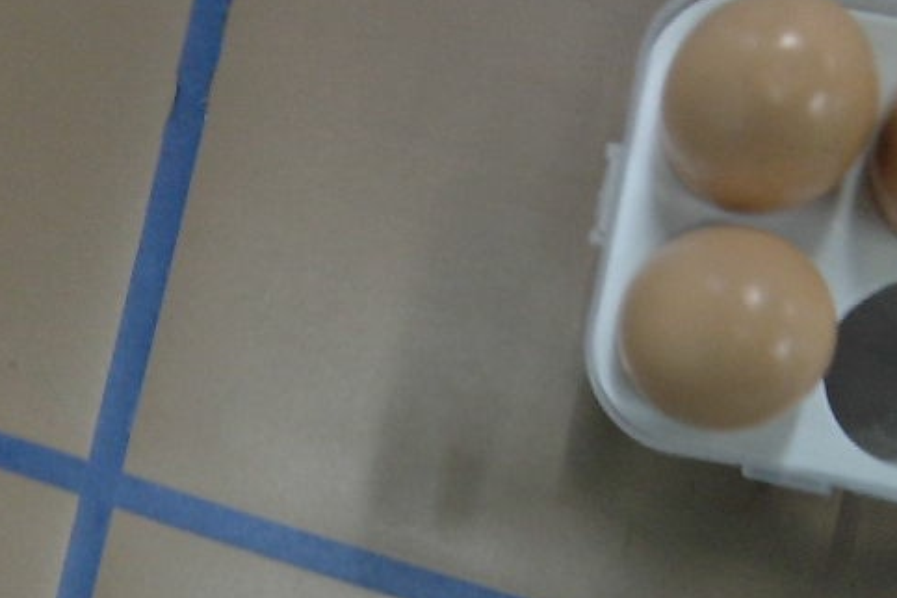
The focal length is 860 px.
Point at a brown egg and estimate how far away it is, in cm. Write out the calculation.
Pixel: (728, 335)
Opposite edges: (653, 402), (802, 252)
Size in pixels = √((802 - 653)² + (402 - 252)²) = 211 px
Physical size ≈ 4.0 cm
Depth = focal length × physical size / size in pixels = 860 × 4.0 / 211 = 16.3 cm
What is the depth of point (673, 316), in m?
0.163
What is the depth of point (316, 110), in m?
0.224
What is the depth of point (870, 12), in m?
0.178
